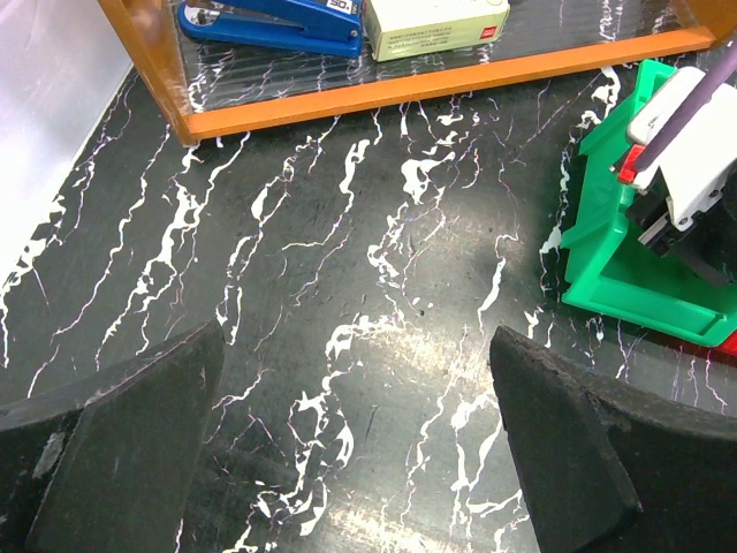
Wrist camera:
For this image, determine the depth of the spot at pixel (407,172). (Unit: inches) Approximately 14.9 inches.
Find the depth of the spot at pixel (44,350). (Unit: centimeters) Depth: 32.4 centimeters.
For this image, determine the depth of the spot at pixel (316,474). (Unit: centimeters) 31.9 centimeters, roughly.
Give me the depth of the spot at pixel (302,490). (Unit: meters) 0.315 meters, roughly.
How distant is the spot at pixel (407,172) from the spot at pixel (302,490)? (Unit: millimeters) It comes to 258 millimeters.
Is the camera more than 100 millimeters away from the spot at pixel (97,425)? no
